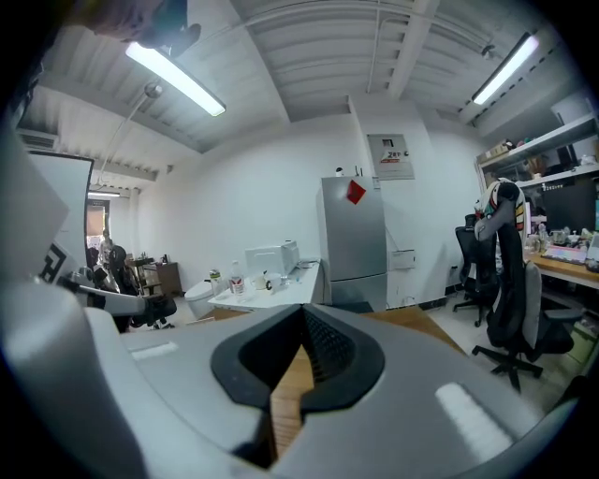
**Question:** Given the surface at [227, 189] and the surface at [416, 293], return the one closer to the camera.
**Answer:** The surface at [416, 293]

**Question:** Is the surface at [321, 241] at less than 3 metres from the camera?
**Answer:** Yes

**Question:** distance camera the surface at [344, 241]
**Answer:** About 1.10 metres

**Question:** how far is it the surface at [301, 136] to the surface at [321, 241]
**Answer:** About 1.54 metres

